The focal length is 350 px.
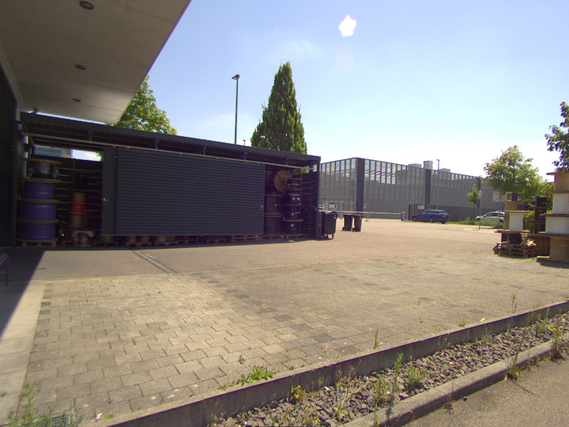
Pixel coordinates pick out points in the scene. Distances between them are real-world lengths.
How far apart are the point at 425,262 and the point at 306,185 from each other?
7986 mm

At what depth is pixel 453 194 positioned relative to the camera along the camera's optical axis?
6769 centimetres

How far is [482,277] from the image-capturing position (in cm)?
701

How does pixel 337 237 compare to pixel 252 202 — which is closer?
pixel 252 202

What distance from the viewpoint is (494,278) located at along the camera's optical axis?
6.92 meters

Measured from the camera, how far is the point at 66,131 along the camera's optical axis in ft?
40.0

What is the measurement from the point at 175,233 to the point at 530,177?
96.7 feet

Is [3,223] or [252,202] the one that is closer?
[3,223]

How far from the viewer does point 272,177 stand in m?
16.1

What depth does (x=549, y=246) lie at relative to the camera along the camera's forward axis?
1067 centimetres

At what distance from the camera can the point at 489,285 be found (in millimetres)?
6309

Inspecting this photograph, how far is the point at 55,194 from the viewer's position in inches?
502

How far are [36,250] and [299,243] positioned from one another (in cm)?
780

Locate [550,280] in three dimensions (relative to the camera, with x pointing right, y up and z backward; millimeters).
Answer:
(5391, -1304, -6951)

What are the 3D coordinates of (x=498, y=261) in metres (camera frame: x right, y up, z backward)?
(5.95, -1.28, -9.58)

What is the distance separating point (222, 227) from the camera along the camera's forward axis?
13.2m

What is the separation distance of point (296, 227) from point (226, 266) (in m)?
9.01

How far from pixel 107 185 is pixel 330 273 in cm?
804

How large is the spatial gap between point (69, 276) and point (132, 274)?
97cm

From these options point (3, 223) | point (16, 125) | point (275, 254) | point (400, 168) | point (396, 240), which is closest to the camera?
point (275, 254)

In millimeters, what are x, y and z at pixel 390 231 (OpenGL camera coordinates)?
(5770, -928, -18925)

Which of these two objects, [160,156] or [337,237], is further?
[337,237]

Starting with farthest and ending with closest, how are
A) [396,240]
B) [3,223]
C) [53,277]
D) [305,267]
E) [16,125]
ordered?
[396,240], [16,125], [3,223], [305,267], [53,277]
